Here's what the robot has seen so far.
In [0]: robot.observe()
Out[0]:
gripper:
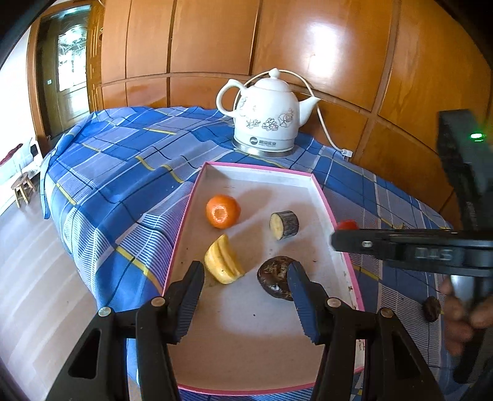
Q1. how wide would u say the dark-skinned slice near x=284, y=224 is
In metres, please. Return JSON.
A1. {"value_m": 0.037}

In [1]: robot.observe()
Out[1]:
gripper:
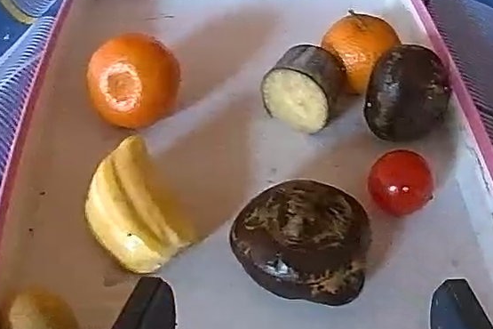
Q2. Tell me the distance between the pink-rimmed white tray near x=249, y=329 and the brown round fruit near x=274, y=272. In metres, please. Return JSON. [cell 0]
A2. {"value_m": 0.060}

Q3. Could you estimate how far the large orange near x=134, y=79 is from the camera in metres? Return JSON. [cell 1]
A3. {"value_m": 0.220}

